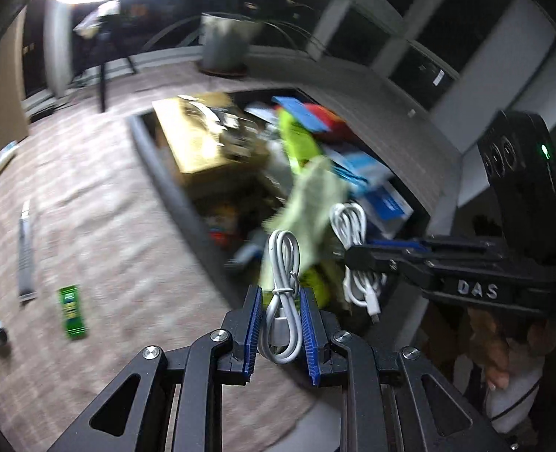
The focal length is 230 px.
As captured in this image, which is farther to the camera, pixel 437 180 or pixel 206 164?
pixel 437 180

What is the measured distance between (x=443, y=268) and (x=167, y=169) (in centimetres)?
22.5

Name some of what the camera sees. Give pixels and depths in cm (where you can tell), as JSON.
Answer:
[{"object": "coiled white cable", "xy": [283, 294]}, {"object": "carpet", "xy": [93, 220], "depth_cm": 18.7}, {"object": "container", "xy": [158, 165], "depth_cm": 19.5}]

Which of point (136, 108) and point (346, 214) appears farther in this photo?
point (136, 108)

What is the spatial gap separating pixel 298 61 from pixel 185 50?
42.0cm

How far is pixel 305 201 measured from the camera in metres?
0.192

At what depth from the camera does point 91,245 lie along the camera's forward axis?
0.174m

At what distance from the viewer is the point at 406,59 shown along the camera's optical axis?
0.967m

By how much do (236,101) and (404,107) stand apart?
96.2 centimetres

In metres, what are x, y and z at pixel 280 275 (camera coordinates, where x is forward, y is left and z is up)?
(0.112, -0.001, -0.025)

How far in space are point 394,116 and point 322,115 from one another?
24.14 inches

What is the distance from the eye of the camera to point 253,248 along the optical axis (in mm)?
177

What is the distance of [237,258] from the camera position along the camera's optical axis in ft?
0.556

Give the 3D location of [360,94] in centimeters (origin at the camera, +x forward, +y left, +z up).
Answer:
(68.0, -29.7, 47.4)

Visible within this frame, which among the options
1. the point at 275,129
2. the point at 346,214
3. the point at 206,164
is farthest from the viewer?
the point at 275,129

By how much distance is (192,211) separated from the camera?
18.2 centimetres

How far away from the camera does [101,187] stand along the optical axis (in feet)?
0.680

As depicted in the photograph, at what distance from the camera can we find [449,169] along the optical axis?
667 mm
